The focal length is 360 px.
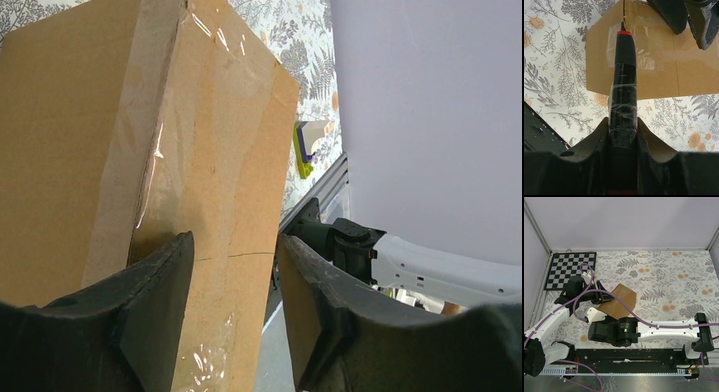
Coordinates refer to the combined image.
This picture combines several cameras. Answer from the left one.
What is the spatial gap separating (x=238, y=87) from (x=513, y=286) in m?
0.418

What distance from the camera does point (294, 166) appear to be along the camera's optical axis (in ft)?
2.011

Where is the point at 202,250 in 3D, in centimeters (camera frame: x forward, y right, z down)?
(15.7, -2.6, 2.4)

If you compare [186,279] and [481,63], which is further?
[481,63]

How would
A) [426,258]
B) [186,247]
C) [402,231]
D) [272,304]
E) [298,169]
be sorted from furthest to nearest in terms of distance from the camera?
[402,231] → [298,169] → [272,304] → [426,258] → [186,247]

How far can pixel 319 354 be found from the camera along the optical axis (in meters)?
0.072

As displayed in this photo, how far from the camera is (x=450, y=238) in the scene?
0.830m

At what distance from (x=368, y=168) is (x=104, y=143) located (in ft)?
2.551

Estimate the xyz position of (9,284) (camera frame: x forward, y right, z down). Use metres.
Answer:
(0.155, -0.117, 0.041)

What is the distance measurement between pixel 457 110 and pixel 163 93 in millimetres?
726

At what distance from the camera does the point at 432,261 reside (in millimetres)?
491

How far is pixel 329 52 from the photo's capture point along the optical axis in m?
0.727

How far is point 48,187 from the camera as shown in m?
0.153

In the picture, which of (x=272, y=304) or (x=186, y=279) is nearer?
(x=186, y=279)

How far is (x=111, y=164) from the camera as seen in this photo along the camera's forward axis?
13.5 centimetres

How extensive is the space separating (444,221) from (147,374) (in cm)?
85.7

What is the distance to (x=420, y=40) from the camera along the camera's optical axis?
0.688m
